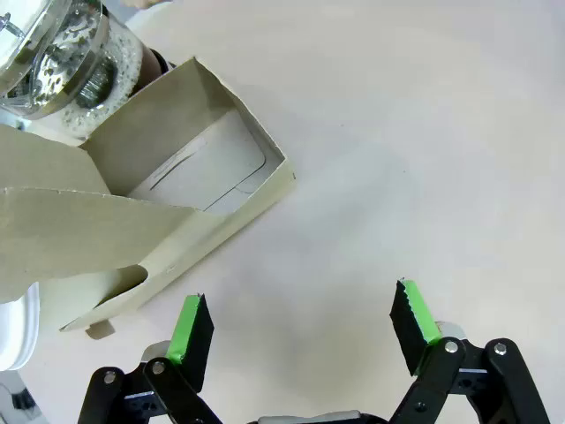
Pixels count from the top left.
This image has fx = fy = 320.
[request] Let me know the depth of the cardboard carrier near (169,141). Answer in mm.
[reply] 233 millimetres
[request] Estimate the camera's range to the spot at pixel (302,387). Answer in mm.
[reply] 229 millimetres
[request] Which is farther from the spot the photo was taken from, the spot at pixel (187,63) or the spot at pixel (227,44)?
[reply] The spot at pixel (227,44)
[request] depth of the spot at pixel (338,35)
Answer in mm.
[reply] 243 millimetres
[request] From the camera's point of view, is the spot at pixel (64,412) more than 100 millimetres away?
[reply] Yes
